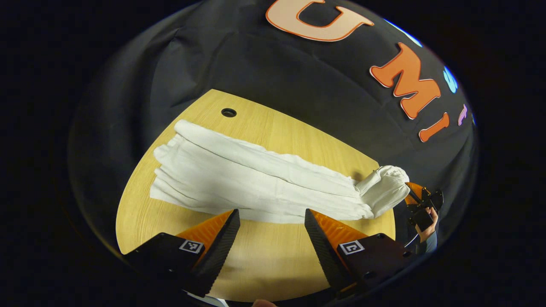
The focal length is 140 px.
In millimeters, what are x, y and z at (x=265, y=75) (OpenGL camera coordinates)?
(-25, 348, -442)

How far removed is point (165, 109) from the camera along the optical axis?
15.84 inches

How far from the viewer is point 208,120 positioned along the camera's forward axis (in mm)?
423

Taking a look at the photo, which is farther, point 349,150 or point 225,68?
point 349,150

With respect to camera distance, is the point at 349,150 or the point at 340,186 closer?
the point at 340,186

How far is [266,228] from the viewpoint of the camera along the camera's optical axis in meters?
0.273

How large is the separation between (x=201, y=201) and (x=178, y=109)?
1.483ft

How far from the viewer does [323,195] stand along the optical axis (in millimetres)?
403

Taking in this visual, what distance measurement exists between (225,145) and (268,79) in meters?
0.338

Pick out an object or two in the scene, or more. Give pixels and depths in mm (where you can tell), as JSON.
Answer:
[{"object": "trousers", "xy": [256, 183], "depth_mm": 343}, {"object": "table", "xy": [264, 264]}]

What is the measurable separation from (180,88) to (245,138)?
0.363 meters

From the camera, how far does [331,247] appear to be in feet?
0.217

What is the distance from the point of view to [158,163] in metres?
0.251

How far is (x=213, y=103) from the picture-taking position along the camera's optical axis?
490 millimetres

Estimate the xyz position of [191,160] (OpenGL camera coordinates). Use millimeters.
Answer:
(-204, -15, -300)

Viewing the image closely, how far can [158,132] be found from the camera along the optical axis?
460 mm

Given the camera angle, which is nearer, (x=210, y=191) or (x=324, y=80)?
(x=210, y=191)

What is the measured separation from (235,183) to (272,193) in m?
0.100
